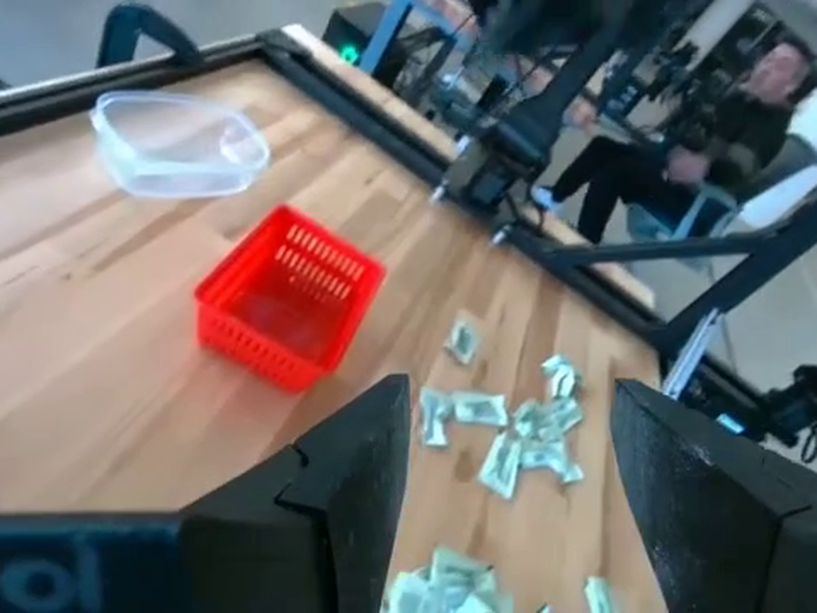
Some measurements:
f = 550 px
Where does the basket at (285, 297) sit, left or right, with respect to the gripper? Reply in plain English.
Relative to my fingers, the basket at (285, 297) is on my left.

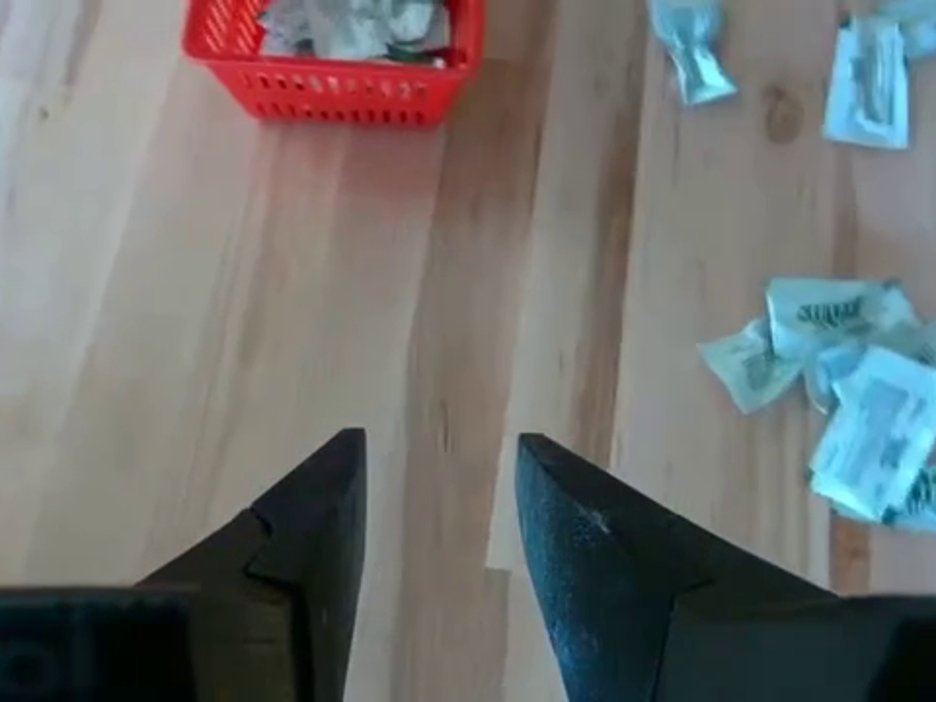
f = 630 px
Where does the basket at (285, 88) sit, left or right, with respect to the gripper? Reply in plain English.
Relative to my fingers, the basket at (285, 88) is on my left.

